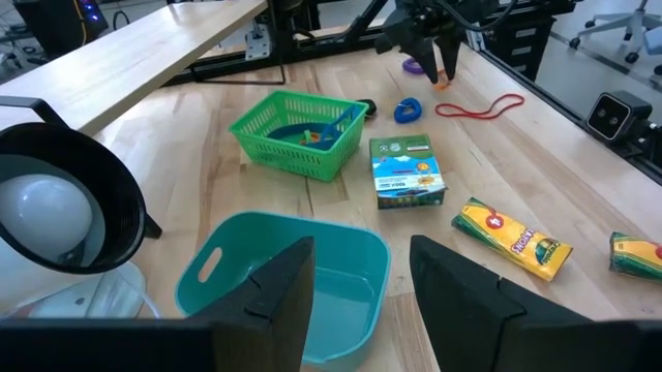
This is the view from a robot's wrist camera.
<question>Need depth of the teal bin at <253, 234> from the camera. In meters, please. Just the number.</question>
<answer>0.307</answer>
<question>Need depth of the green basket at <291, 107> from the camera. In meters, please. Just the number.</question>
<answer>0.488</answer>
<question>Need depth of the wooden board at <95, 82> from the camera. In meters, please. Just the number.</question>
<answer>0.358</answer>
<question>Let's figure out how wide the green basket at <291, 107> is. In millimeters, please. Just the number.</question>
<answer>157</answer>
